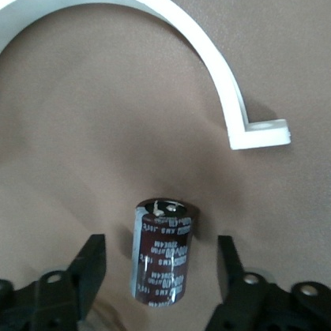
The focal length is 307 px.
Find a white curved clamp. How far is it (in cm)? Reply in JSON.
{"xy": [83, 0], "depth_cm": 15.3}
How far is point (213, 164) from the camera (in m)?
0.163
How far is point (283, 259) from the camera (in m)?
0.166
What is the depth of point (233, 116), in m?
0.133
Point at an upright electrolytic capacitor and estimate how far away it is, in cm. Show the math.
Pixel: (164, 249)
Endpoints: (151, 305), (168, 199)
Size in the image = sqrt((168 - 151)^2 + (305 - 199)^2) = 107 px
Real size: about 5.2 cm
Distance from the camera = focal length * real size / size in the image = 307 * 5.2 / 107 = 14.9 cm
